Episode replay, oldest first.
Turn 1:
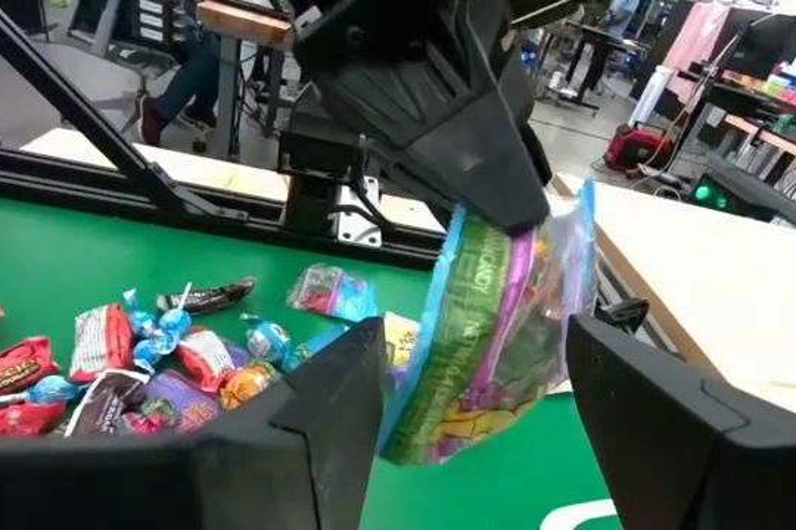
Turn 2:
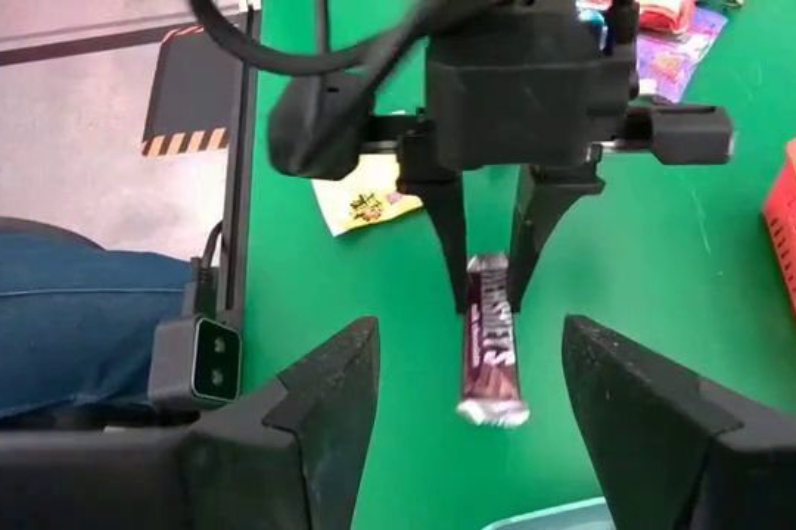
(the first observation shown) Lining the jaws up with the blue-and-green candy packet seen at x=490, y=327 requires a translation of 0.004 m to the right and 0.005 m up.
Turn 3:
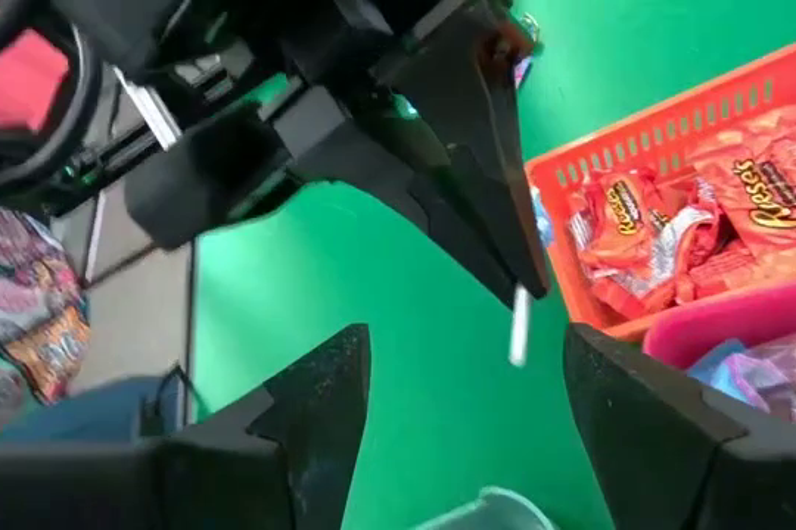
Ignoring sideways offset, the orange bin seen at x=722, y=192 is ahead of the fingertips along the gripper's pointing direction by 0.145 m.
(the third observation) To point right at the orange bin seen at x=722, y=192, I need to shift 0.141 m to the right and 0.005 m up.
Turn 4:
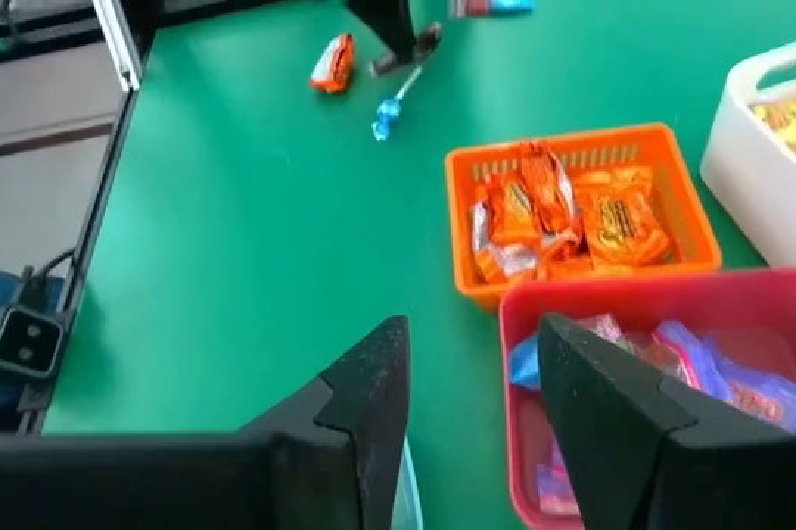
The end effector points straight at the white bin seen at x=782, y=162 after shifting 0.196 m to the right and 0.014 m up.
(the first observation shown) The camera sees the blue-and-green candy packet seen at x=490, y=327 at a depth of 0.107 m.
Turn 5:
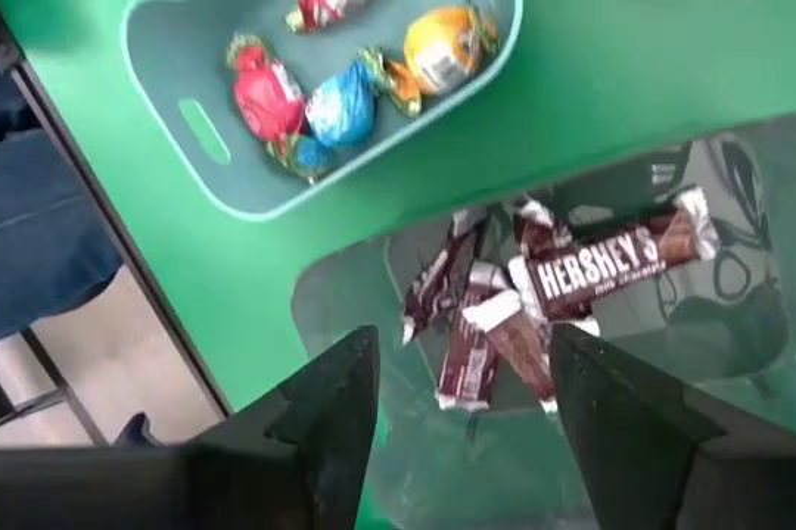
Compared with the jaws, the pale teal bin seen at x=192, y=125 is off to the left.
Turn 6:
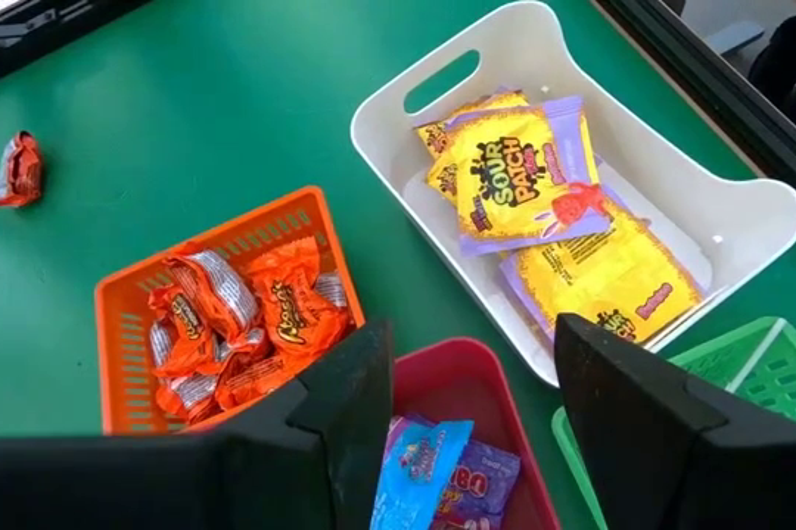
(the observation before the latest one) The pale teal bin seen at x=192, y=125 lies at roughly 0.228 m from the camera.
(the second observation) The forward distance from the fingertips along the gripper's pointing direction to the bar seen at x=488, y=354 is 0.096 m.
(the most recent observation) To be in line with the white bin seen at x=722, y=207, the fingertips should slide 0.136 m to the right.
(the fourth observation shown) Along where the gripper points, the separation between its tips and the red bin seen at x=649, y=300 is 0.158 m.
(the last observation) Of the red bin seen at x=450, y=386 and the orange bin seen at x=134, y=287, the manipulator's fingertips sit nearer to the red bin.
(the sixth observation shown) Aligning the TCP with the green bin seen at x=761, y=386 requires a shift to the right.
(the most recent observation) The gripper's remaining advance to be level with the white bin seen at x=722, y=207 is 0.134 m.
